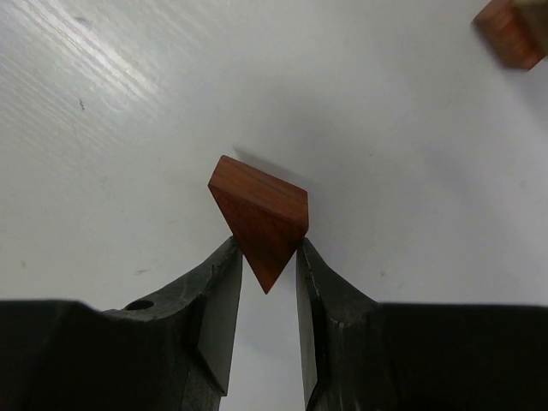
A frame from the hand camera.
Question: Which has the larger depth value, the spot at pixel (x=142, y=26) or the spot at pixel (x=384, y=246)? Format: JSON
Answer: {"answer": "spot at pixel (x=384, y=246)"}

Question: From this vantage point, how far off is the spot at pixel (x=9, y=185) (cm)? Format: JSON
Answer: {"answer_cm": 15.4}

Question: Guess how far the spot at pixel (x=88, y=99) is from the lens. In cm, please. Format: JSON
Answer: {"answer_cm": 14.2}

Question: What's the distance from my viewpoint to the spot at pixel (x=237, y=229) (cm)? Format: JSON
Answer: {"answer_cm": 13.7}

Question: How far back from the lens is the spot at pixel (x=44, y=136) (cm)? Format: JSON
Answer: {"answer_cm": 14.6}

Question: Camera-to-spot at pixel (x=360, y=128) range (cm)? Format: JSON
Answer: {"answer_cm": 15.9}

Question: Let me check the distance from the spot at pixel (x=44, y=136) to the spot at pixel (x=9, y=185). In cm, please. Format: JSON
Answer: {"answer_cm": 3.1}

